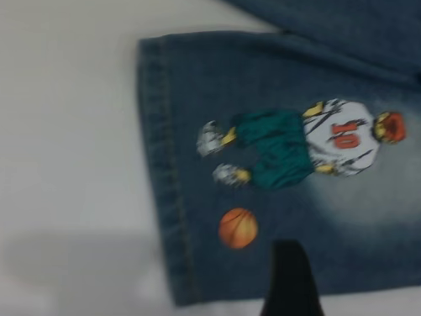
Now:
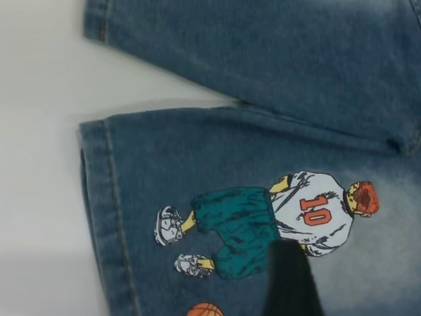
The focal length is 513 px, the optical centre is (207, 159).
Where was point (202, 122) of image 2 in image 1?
[246, 46]
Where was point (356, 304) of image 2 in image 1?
[377, 221]
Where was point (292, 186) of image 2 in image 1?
[325, 112]
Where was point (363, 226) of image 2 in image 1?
[389, 152]
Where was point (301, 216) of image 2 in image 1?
[331, 139]
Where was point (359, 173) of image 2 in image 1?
[389, 104]
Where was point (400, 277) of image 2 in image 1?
[420, 202]
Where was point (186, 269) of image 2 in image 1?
[223, 178]
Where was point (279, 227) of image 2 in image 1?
[310, 148]
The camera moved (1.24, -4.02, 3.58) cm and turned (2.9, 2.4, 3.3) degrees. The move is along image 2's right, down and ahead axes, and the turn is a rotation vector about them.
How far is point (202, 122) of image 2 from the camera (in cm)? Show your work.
Match in image 1: (246, 46)
Lens distortion: small
Without the rotation = (246, 46) rotated by (-2.9, -2.4, -3.3) degrees = (218, 72)
Shift in y = 72 - 122 = -50 px
Pixels from centre = 72 - 159 = -87 px
Depth = (focal length * move down - pixels from centre * move ahead) / shift = (513 * (-4.02) - (-87) * 3.58) / (-50) = (-2062.26 - (-311.46)) / (-50) = -1750.8 / (-50) = 35.0 cm
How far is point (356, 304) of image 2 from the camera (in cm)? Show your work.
Match in image 1: (377, 221)
Lens distortion: small
Without the rotation = (377, 221) rotated by (-2.9, -2.4, -3.3) degrees = (359, 237)
Shift in y = 237 - 304 = -67 px
Pixels from centre = 237 - 159 = 78 px
Depth = (focal length * move down - pixels from centre * move ahead) / shift = (513 * (-4.02) - 78 * 3.58) / (-67) = (-2062.26 - 279.24) / (-67) = -2341.5 / (-67) = 34.9 cm
